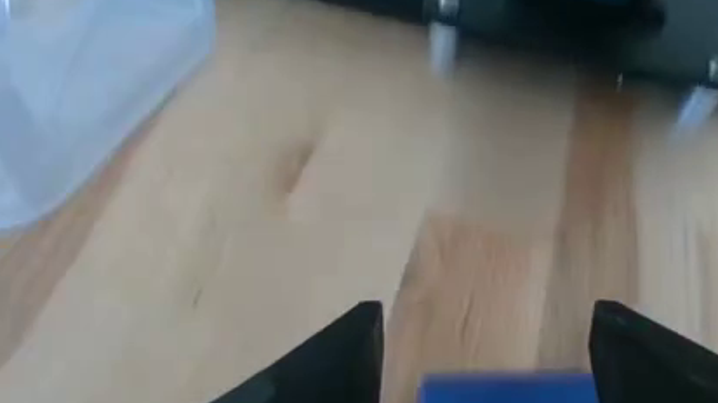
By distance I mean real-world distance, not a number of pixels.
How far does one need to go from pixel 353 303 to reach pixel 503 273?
49 millimetres

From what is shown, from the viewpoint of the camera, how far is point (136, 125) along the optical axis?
0.22 metres

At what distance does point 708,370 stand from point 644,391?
1.2 cm

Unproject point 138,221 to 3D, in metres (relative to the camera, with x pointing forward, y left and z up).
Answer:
(0.190, 0.070, -0.007)

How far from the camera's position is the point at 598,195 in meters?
0.20

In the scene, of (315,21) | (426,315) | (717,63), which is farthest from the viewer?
(315,21)

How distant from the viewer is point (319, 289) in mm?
174

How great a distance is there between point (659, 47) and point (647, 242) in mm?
74

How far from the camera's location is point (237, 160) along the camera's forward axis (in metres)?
0.21

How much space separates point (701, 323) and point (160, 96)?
0.21 meters

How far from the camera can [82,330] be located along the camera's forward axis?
16.6 cm

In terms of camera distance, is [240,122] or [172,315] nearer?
[172,315]

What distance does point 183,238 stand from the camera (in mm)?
186

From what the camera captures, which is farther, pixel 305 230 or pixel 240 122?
pixel 240 122

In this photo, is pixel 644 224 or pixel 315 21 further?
pixel 315 21

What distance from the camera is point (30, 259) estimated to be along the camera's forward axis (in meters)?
0.18

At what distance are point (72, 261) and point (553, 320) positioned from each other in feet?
0.48

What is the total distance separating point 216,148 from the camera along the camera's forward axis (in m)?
0.21

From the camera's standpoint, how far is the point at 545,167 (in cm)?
20.7

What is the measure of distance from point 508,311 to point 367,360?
0.09 m

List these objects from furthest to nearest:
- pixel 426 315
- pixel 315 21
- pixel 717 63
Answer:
1. pixel 315 21
2. pixel 717 63
3. pixel 426 315

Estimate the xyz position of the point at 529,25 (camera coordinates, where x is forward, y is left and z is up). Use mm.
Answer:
(205, -63, 65)

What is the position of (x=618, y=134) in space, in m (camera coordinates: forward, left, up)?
(0.219, -0.105, 0.027)
